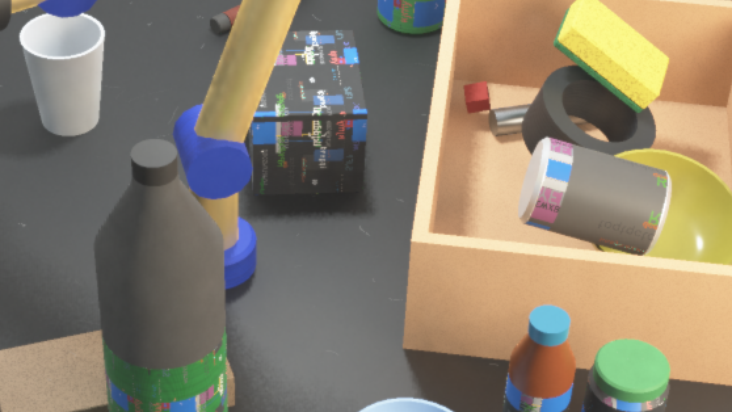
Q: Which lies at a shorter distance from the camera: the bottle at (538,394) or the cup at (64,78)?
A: the bottle
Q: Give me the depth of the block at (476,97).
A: 5.2 ft
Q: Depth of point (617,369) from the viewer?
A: 4.1 ft
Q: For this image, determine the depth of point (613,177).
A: 4.3 ft
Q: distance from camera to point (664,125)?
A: 5.3 ft
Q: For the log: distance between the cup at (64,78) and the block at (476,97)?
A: 1.3 ft
